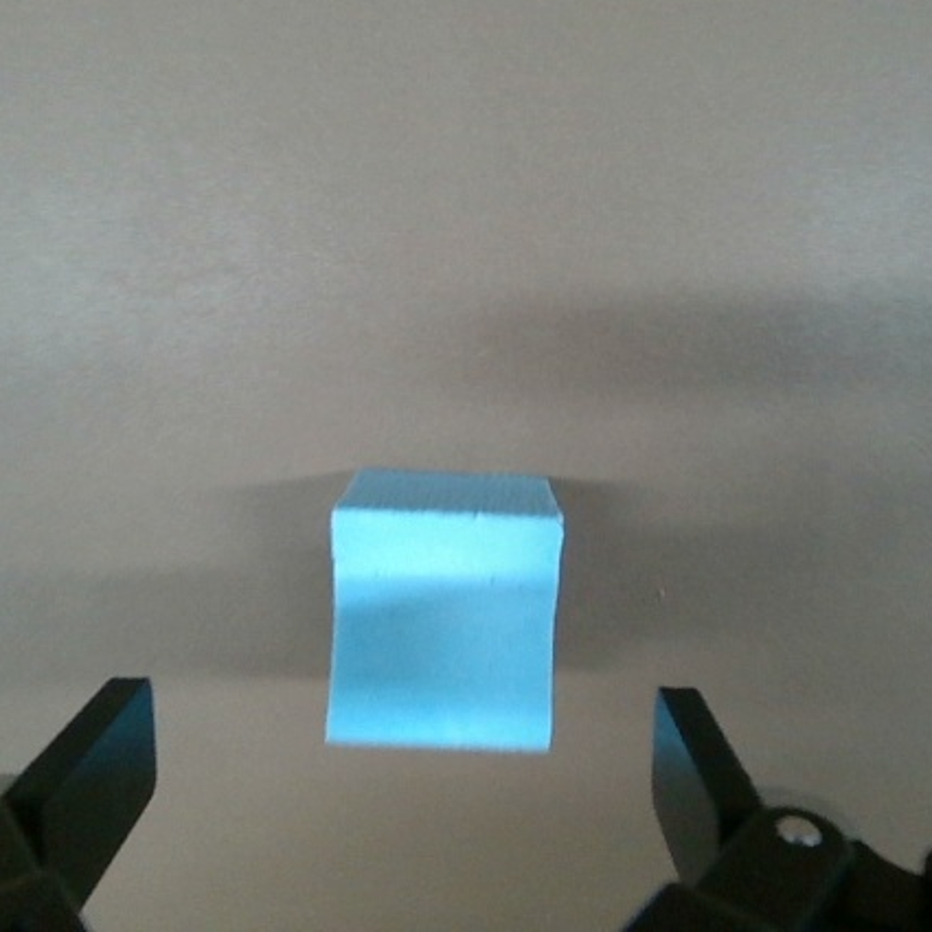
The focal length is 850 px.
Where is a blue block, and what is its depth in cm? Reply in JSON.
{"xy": [444, 558], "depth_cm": 20.8}
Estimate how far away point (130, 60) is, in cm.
25.1
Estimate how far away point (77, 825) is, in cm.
12.1
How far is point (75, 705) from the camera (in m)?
0.27
